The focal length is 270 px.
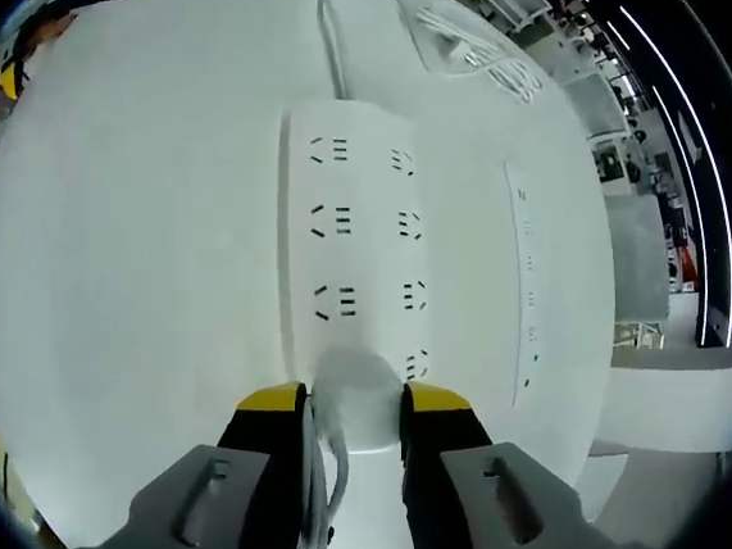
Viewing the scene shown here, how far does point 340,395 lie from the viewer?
0.11m

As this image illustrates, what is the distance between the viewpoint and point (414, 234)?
0.17 meters

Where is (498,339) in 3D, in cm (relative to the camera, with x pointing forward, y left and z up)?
(24.7, -13.5, -6.7)

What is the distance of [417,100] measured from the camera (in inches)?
8.64

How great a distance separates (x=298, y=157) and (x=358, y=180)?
1.58 inches

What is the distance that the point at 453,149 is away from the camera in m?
0.23

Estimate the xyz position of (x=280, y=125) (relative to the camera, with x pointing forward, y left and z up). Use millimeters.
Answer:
(162, 60, 105)

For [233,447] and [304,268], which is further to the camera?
[304,268]

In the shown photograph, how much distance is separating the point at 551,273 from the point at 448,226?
8.44 inches

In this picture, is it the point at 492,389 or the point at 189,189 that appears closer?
the point at 189,189

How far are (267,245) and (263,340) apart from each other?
0.191 feet

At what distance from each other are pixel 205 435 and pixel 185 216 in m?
0.14

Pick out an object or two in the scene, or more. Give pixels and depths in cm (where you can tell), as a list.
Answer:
- white charger [359, 375]
- white desk [139, 257]: 11.9 cm
- white power strip [357, 231]: 15.0 cm

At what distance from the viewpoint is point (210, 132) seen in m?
0.14

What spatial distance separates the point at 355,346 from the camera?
0.15m

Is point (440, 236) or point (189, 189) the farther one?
point (440, 236)

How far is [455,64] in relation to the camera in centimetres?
25.5

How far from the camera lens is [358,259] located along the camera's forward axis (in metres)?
0.15
